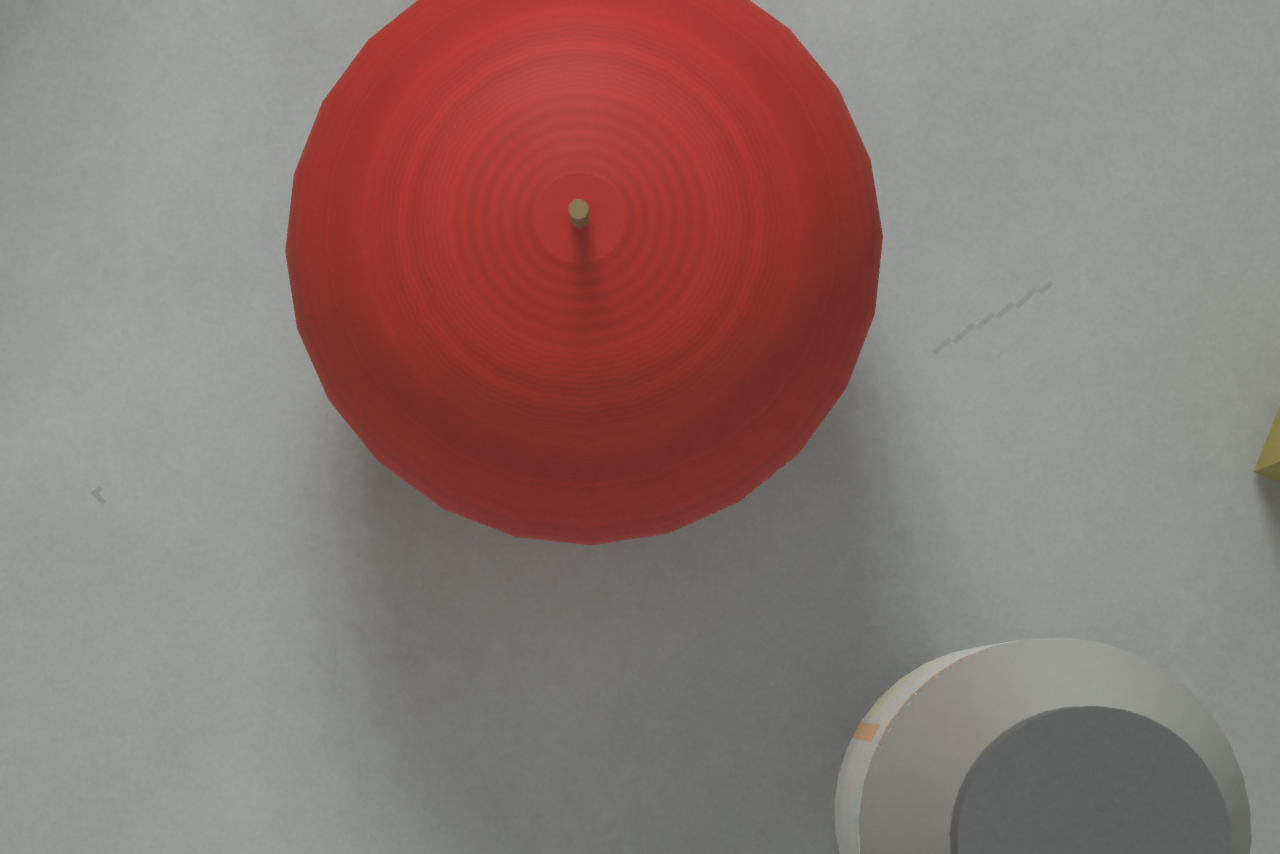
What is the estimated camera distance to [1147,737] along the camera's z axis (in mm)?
484

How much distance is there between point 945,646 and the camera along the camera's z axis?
0.630 metres

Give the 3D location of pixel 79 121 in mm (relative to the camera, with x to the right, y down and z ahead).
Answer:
(-81, -44, 635)

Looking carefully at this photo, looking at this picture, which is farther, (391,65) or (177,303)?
(177,303)

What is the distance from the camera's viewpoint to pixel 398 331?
56.7cm

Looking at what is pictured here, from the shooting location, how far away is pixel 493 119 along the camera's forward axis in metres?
0.563

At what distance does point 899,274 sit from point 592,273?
0.086 meters

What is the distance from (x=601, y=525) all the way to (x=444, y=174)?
53 mm

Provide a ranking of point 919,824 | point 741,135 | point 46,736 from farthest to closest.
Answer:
1. point 46,736
2. point 741,135
3. point 919,824

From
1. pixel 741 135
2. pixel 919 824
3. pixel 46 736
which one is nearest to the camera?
pixel 919 824

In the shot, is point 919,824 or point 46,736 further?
point 46,736

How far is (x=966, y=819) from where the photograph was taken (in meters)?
0.484

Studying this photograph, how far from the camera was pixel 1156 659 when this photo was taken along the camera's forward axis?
63.0cm

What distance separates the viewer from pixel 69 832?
62.9 centimetres

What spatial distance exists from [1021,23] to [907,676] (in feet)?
0.324

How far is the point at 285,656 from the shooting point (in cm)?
63.0

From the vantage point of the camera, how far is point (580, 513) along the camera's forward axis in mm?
578

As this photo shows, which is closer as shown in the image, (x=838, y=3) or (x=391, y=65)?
(x=391, y=65)

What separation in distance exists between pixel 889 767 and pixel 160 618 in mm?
145

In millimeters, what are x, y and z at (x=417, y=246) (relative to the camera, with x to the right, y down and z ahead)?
(-28, -23, 564)

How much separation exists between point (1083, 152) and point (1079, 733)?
167 millimetres

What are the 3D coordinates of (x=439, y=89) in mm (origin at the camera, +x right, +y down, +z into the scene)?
(-26, -43, 567)
